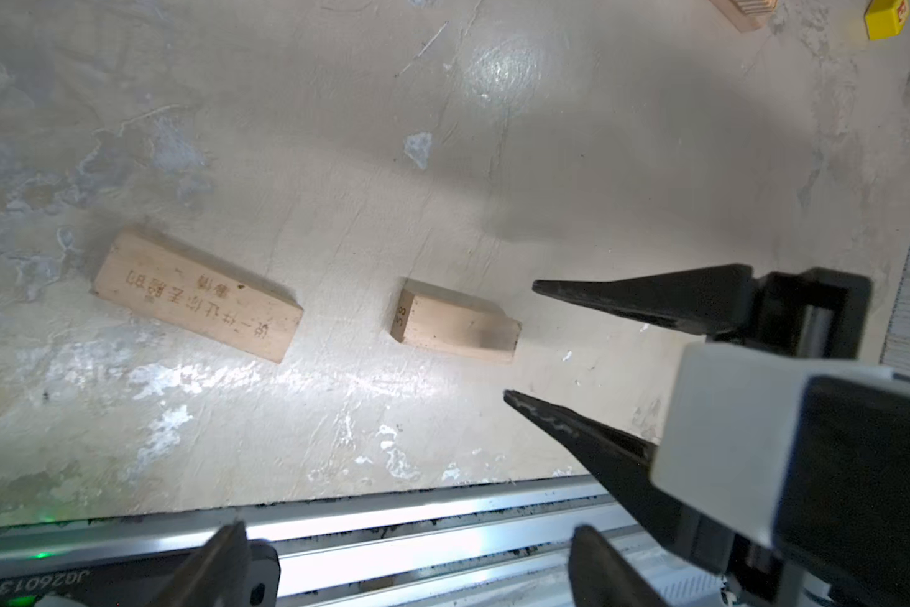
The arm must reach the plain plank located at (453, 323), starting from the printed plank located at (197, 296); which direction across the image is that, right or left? right
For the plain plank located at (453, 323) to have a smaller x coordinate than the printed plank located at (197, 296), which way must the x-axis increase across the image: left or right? left
